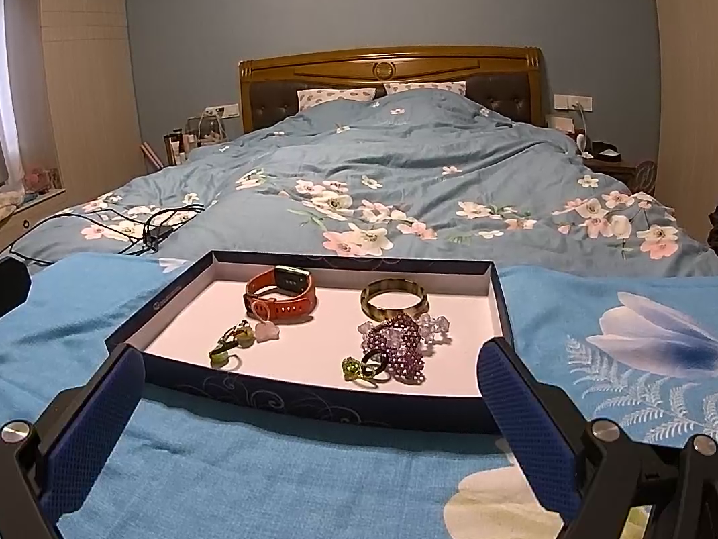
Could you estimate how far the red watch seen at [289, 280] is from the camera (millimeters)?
405mm.
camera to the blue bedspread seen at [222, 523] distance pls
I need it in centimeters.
18cm.
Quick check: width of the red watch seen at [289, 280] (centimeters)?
7cm.
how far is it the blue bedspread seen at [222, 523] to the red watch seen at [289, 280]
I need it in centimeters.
25cm.
